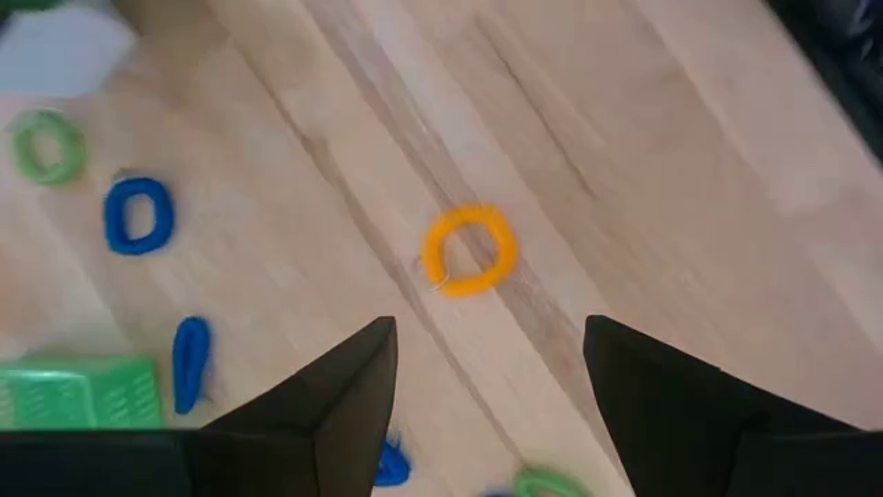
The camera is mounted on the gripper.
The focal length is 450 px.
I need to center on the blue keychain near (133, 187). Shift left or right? Left.
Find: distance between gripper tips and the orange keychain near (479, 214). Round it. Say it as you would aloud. Fourteen centimetres.
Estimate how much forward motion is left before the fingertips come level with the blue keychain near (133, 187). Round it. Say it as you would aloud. Nineteen centimetres.
